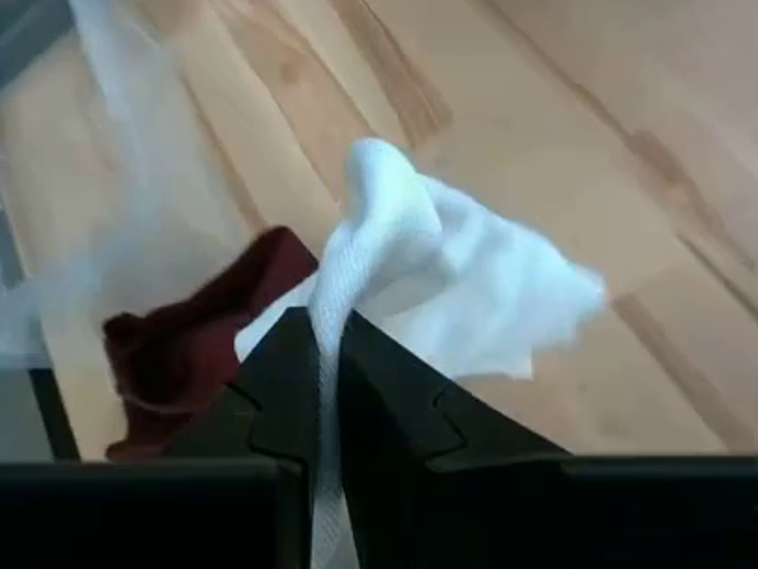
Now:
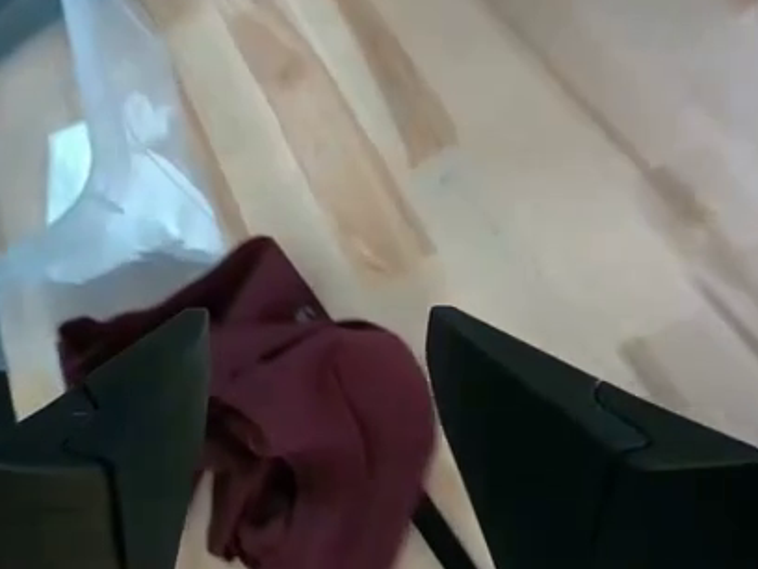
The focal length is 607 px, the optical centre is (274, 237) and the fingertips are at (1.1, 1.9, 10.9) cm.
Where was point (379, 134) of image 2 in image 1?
[380, 122]
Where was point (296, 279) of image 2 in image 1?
[311, 263]
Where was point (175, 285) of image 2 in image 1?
[202, 278]
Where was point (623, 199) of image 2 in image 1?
[607, 166]
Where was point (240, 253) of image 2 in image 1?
[260, 244]
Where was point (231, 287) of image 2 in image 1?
[254, 277]
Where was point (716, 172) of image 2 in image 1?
[692, 134]
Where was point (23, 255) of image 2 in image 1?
[71, 265]
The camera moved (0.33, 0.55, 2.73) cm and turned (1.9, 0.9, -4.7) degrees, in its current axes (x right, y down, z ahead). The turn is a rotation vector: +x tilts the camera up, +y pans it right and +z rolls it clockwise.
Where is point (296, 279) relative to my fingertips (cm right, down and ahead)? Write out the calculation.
Same point in image 1: (311, 263)
Lens distortion: small
Corrected for the turn = (311, 263) rotated by (-1.9, -0.9, 4.7) degrees = (298, 286)
Parallax in y = 286 - 279 = 7 px, too small to triangulate
Depth ~ 30.7 cm
Right of the camera = (x - centre x) * depth / focal length = (296 - 274) * 30.7 / 607 = 1.1 cm
Down from the camera = (y - centre y) * depth / focal length = (279 - 237) * 30.7 / 607 = 2.1 cm
Offset = (right, down, depth) - fingertips = (1.1, 2.1, 30.7) - (1.1, 1.9, 10.9) = (0.0, 0.2, 19.8) cm
Is that point where the fingertips would close? no
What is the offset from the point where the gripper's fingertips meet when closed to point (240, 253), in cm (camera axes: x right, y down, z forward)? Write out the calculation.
Same point in image 1: (260, 244)
Lens distortion: small, but the point shifts too little to triangulate reliably
Depth ~ 31.3 cm
Right of the camera = (x - centre x) * depth / focal length = (240 - 274) * 31.3 / 607 = -1.8 cm
Down from the camera = (y - centre y) * depth / focal length = (253 - 237) * 31.3 / 607 = 0.8 cm
Offset = (right, down, depth) - fingertips = (-1.8, 0.8, 31.3) - (1.1, 1.9, 10.9) = (-2.9, -1.1, 20.4) cm
Is that point where the fingertips would close? no
